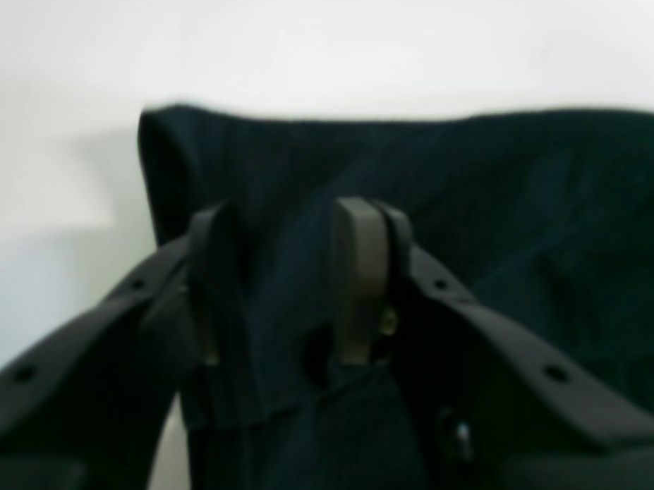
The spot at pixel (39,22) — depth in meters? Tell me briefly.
Its depth is about 0.166 m.

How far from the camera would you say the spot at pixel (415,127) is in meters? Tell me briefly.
The camera is 0.160 m from the spot at pixel (415,127).

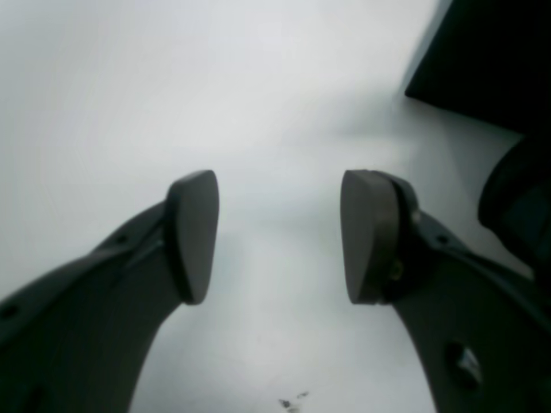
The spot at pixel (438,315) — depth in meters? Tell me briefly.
Its depth is about 0.073 m.

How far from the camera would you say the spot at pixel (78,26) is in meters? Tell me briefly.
The camera is 0.261 m from the spot at pixel (78,26).

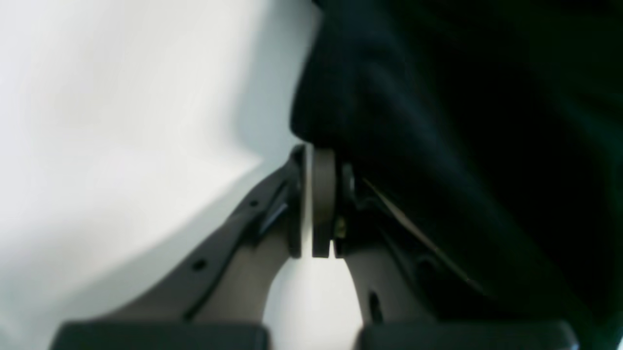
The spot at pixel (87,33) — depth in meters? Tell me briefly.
Its depth is about 0.101 m.

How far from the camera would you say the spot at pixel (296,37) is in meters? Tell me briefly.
The camera is 0.116 m from the spot at pixel (296,37).

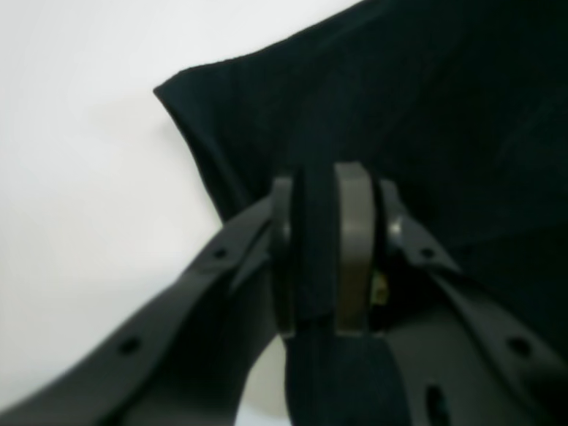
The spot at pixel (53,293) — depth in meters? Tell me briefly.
Its depth is about 0.292 m.

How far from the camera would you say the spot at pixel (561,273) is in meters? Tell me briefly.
The camera is 0.128 m from the spot at pixel (561,273).

